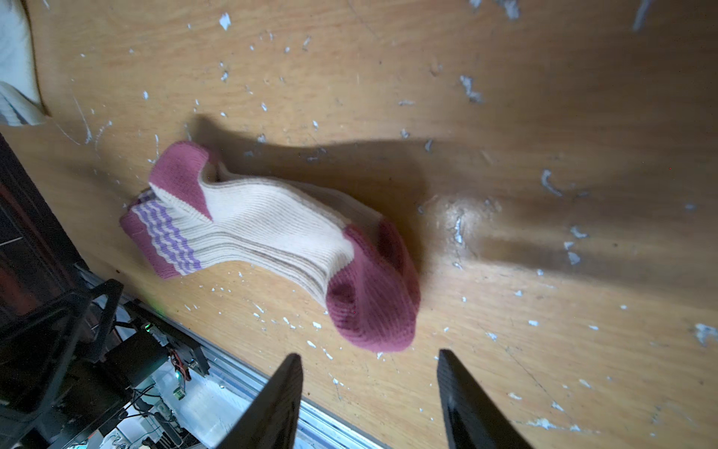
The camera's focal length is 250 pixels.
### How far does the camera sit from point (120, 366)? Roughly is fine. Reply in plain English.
The depth is 351 mm.

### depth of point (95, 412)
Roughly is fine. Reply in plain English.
Approximately 313 mm.

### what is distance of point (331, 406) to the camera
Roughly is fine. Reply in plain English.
251 mm.

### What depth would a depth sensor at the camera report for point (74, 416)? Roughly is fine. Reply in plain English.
That's 297 mm.

